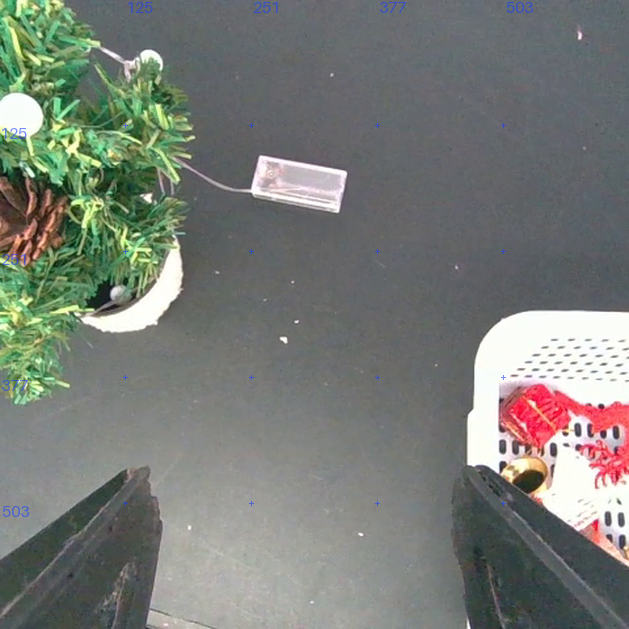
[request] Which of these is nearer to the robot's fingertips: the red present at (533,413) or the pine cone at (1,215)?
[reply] The answer is the pine cone.
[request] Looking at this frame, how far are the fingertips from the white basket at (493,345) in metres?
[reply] Something like 0.241 m.
